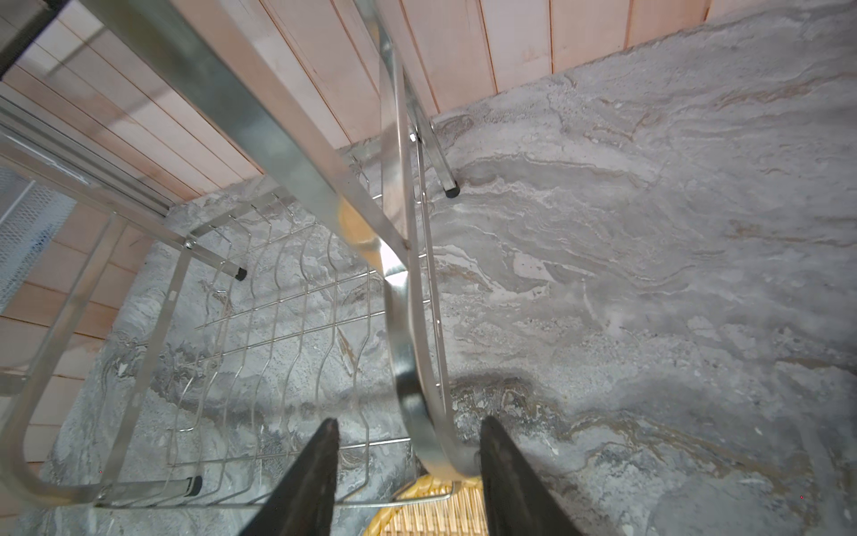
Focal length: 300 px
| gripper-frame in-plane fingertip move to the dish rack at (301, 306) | 12 cm to the left and 11 cm down |
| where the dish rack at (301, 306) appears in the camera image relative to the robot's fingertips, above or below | above |
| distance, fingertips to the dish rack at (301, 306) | 28 cm |
